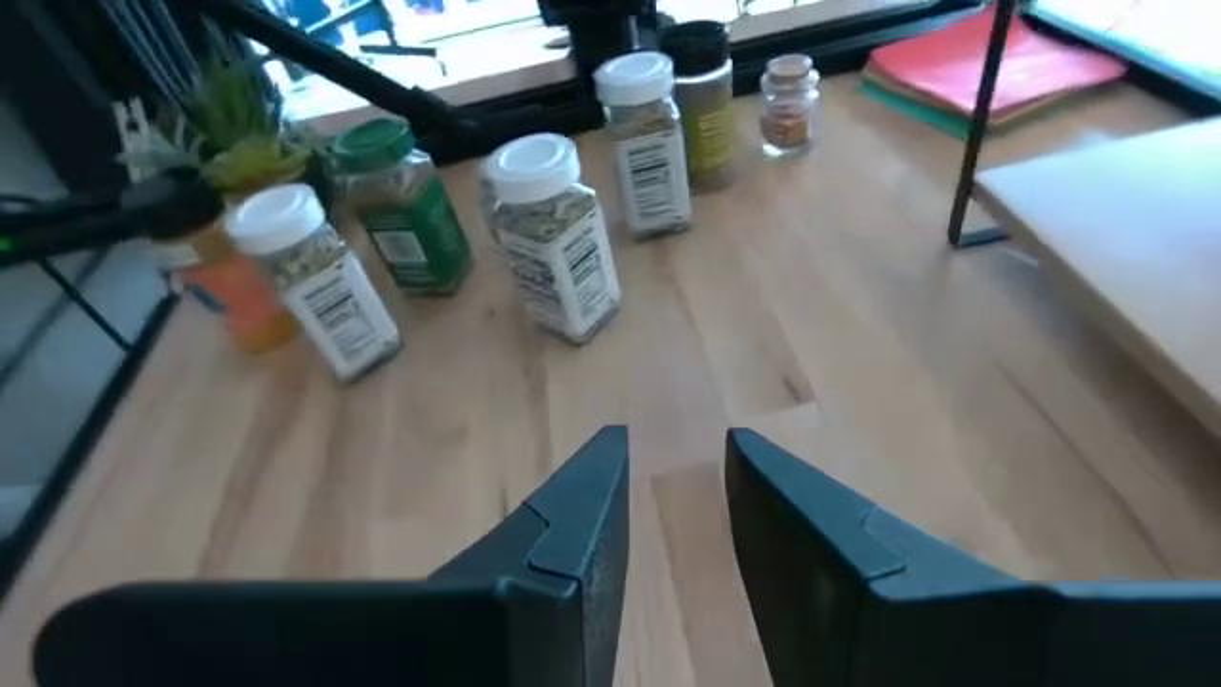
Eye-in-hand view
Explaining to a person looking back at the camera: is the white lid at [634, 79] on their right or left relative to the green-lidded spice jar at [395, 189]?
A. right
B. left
B
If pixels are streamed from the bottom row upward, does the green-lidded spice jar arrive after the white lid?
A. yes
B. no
B
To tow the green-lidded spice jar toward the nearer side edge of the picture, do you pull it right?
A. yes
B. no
B
